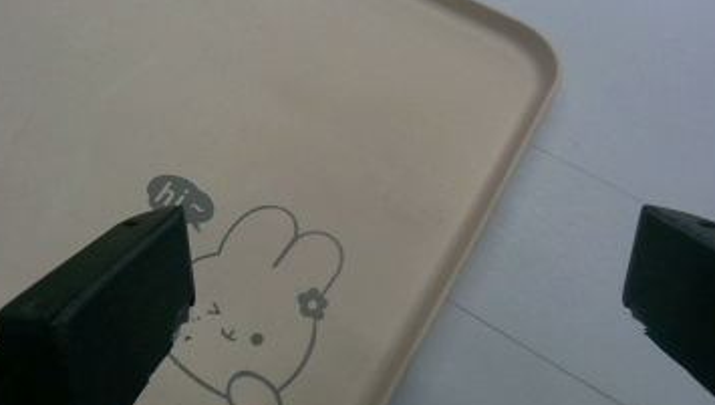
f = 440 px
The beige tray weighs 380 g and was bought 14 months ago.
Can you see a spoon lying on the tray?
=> No, there is no spoon on the tray.
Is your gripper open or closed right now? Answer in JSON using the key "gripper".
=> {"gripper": "open"}
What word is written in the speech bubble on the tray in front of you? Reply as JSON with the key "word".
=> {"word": "hi"}
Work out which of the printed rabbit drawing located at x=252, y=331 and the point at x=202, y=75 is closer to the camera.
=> The printed rabbit drawing located at x=252, y=331.
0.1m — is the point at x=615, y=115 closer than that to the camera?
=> Nope.
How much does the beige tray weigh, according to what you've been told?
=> The beige tray weighs 380 g.
